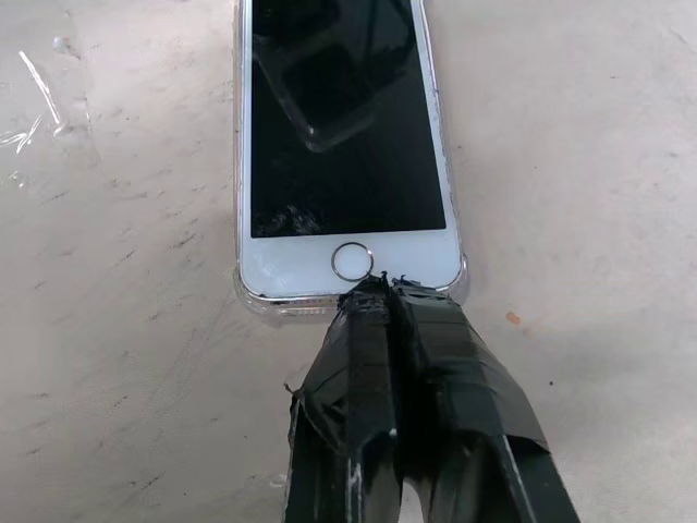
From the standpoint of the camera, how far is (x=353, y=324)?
0.250 ft

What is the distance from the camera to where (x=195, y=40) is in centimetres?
13.8

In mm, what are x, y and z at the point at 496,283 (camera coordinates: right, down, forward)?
(41, 6, 116)

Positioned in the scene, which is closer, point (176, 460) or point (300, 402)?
point (300, 402)

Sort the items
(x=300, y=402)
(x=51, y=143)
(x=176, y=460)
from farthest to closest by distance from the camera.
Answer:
(x=51, y=143) → (x=176, y=460) → (x=300, y=402)

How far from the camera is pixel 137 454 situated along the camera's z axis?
104 mm

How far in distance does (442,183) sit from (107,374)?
10.4 cm

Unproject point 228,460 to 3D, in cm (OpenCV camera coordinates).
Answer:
(-2.8, 4.8, 10.3)

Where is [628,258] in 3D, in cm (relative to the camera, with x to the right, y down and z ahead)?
(8.0, -0.1, 11.9)

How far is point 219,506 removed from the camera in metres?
0.10

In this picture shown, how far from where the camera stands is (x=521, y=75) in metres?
0.14

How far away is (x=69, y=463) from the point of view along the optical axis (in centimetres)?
10.3

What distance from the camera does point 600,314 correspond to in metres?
0.11

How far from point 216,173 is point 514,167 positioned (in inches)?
3.44

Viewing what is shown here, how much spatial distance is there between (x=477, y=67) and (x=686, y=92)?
0.07m

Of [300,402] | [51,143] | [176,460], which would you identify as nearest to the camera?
[300,402]

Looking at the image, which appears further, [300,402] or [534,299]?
[534,299]

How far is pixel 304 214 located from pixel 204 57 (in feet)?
0.22

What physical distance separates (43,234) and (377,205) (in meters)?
0.10

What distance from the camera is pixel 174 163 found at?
4.99 inches

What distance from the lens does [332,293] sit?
0.11 metres
